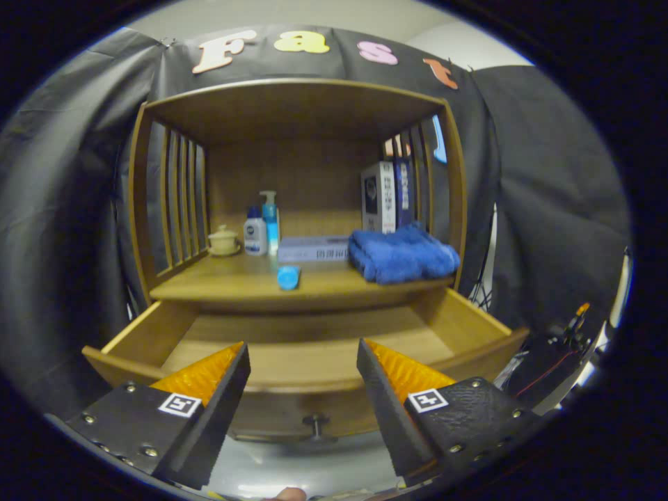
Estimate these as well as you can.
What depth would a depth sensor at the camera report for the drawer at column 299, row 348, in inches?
Roughly 13.4 inches from the viewpoint.
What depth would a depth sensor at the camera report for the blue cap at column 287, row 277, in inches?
Roughly 12.8 inches from the viewpoint.
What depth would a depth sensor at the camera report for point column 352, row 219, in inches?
Roughly 26.4 inches from the viewpoint.
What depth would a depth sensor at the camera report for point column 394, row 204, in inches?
Roughly 19.8 inches from the viewpoint.
